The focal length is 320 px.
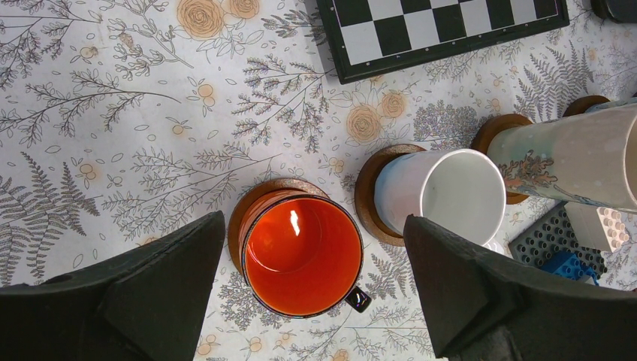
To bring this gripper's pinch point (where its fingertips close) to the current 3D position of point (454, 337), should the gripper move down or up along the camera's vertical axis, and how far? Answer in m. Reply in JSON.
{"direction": "down", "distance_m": 0.029}

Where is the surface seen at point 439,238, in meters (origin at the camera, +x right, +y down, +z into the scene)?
(0.042, 0.019, 0.113)

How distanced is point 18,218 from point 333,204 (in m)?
0.247

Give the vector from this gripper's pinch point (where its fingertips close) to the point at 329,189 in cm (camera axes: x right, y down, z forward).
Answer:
(1.2, -1.3, 17.9)

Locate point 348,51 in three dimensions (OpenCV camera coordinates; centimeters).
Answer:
(2.7, -12.6, 30.6)

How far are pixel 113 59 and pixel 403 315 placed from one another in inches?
14.87

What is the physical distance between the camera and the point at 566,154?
0.284 m

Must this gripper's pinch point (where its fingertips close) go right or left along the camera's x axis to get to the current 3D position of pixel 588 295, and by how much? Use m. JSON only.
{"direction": "right", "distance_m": 0.051}

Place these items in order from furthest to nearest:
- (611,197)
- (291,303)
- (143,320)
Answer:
1. (611,197)
2. (291,303)
3. (143,320)

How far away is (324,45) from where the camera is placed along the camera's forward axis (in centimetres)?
32.0

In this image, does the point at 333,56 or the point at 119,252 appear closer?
the point at 119,252

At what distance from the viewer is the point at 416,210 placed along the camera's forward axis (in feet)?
0.832

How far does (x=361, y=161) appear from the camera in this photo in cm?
33.8

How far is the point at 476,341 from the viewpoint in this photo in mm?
87

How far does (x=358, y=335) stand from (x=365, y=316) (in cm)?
2.2

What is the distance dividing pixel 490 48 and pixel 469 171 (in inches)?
7.52

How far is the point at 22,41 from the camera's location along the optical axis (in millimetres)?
246

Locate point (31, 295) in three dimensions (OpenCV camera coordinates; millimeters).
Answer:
(-45, 17, 50)

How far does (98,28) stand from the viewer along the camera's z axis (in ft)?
0.853

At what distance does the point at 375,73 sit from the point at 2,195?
12.97 inches

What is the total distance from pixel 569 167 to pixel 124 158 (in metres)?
0.386

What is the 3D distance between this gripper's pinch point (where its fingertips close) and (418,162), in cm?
15.5

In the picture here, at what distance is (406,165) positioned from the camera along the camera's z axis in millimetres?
290

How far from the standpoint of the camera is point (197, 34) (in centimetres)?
28.3

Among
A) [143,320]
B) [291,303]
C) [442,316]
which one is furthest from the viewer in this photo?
[291,303]

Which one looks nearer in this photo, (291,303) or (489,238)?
(291,303)

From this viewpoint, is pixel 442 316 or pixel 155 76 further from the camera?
pixel 155 76
